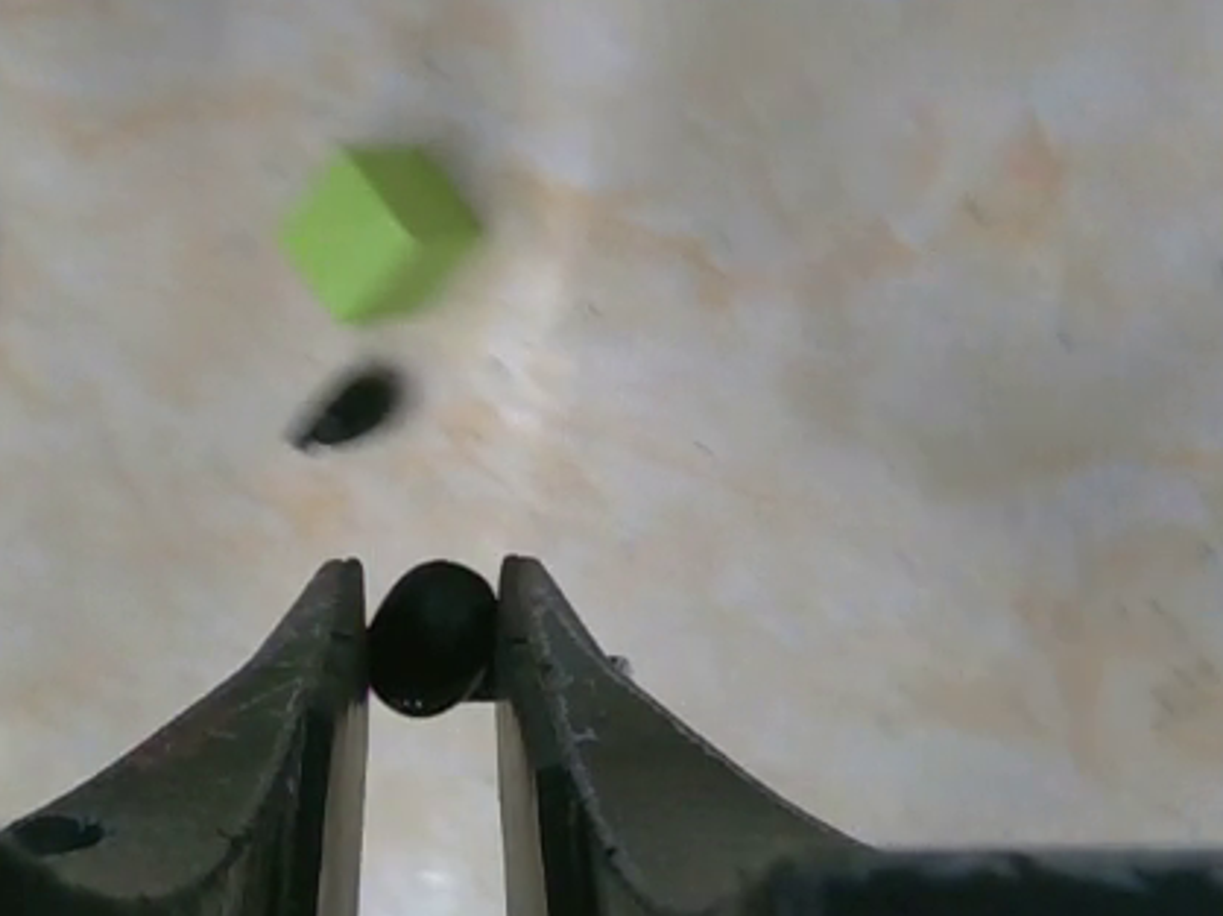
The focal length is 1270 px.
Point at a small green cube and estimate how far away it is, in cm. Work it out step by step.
Location: (381, 232)
Opposite edges: (317, 291), (437, 171)
Size in pixels = sqrt((437 - 317)^2 + (291 - 171)^2) = 170 px
Real size ≈ 3.3 cm
Depth = focal length * real size / size in pixels = 1270 * 3.3 / 170 = 24.7 cm
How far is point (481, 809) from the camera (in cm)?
27.2
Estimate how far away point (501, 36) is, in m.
0.242
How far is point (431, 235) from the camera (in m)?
0.236
